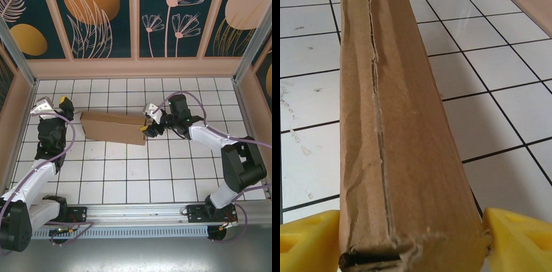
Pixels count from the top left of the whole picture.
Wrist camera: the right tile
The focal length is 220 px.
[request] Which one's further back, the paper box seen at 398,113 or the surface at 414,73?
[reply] The surface at 414,73.
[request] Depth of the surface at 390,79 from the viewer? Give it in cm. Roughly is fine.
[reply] 12 centimeters.
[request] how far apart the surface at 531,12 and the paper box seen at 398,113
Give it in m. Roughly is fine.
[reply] 0.56 meters.
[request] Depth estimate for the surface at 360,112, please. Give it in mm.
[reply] 104 millimeters.
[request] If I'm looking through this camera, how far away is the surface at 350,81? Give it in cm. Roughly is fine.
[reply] 12 centimeters.
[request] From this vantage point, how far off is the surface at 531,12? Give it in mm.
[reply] 513 millimeters.
